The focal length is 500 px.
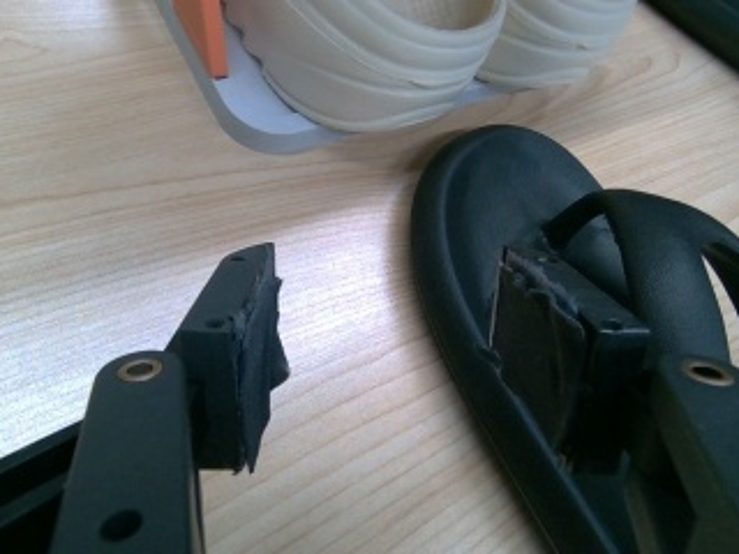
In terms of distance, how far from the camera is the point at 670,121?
318 mm

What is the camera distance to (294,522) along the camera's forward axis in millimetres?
146

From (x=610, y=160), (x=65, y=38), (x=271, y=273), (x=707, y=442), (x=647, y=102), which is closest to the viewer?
(x=707, y=442)

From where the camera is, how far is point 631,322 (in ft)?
0.255

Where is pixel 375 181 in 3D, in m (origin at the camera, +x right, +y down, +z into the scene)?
(0.002, -0.040, 0.210)

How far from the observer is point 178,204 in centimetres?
17.3

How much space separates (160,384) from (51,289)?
0.347 ft

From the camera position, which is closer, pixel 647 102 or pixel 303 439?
pixel 303 439

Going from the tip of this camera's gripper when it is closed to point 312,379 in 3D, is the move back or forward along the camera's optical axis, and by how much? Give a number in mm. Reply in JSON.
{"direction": "forward", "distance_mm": 53}

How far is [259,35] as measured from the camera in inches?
7.18

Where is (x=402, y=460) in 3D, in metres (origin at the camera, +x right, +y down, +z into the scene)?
(0.011, 0.061, 0.166)

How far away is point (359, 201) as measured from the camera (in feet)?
0.665

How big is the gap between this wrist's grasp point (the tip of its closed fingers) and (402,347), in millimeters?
74

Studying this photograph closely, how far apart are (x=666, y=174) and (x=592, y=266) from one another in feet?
0.405

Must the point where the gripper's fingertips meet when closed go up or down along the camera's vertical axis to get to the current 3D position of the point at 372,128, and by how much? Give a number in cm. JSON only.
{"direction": "up", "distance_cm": 6.3}

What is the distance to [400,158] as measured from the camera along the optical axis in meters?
0.221

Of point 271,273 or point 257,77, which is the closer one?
point 271,273

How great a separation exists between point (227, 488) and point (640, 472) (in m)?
0.111

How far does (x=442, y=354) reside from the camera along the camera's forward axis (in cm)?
18.9

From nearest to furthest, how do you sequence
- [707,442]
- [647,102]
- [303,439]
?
[707,442] → [303,439] → [647,102]

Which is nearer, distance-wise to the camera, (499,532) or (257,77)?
(499,532)

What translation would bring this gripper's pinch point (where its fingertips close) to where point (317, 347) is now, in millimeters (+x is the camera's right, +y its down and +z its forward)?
(-21, 18, 58)

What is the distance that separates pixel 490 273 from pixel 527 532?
9.1 centimetres

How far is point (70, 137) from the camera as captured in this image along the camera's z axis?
0.167 meters

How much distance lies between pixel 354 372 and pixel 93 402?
0.116 meters

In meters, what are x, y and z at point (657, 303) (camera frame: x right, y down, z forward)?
(0.088, 0.008, 0.159)

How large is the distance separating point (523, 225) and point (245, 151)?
11.5 centimetres
